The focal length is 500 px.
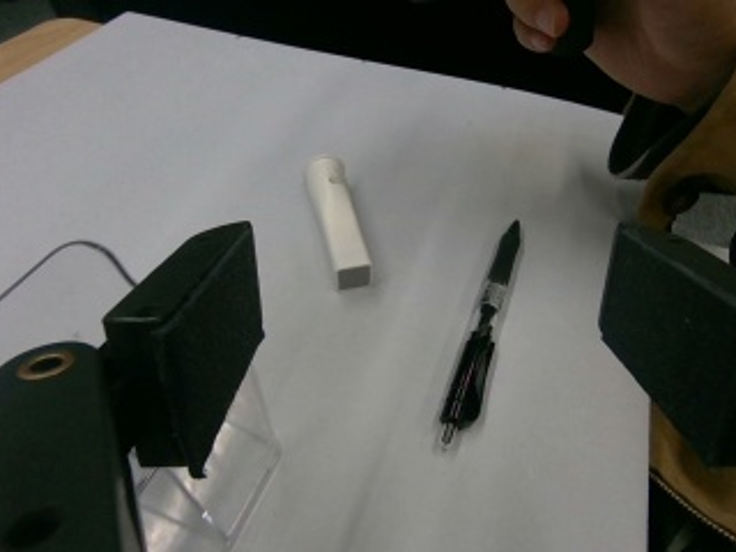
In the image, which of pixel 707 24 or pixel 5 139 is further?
pixel 5 139

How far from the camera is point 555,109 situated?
0.375 meters

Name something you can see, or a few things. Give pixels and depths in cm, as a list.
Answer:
- pen (479, 339): 24.1 cm

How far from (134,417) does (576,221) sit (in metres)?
0.281

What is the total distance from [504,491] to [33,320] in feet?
0.580

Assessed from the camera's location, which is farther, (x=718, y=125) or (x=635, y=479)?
(x=718, y=125)

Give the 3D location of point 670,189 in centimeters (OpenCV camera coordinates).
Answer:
(17.1, -4.9, 27.1)

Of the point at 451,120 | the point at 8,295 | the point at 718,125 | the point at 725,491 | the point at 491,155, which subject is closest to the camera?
the point at 8,295

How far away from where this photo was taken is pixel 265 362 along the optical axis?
24.3cm

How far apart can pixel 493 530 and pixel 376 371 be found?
0.084 meters

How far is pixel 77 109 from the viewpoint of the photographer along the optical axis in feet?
1.271

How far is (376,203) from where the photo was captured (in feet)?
1.026

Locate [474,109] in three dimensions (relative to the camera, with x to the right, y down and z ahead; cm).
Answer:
(8.2, -12.7, 37.7)

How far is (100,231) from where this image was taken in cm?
30.2

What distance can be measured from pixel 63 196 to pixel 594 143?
1.171 feet

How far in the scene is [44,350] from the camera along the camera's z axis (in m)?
0.075

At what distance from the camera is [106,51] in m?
0.446

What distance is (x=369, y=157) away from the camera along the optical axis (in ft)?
1.121
